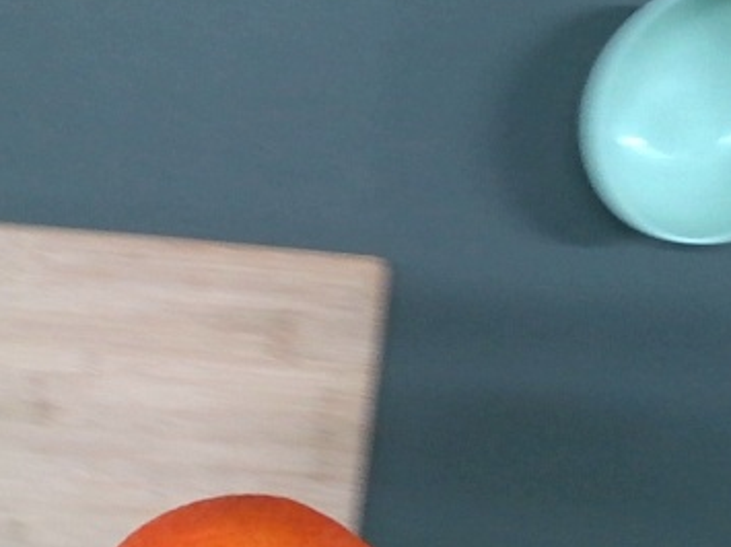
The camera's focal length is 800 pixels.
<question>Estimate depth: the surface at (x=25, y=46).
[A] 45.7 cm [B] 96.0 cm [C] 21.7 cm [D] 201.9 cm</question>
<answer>[A] 45.7 cm</answer>
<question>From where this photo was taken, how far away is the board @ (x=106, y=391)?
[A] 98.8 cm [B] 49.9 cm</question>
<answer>[B] 49.9 cm</answer>
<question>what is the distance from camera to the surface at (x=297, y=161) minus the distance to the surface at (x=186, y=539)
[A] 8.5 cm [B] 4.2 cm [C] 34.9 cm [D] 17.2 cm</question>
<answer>[C] 34.9 cm</answer>
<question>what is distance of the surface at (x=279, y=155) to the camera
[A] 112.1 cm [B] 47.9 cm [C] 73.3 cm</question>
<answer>[B] 47.9 cm</answer>
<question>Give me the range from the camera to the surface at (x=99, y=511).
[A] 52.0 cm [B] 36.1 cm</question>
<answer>[A] 52.0 cm</answer>
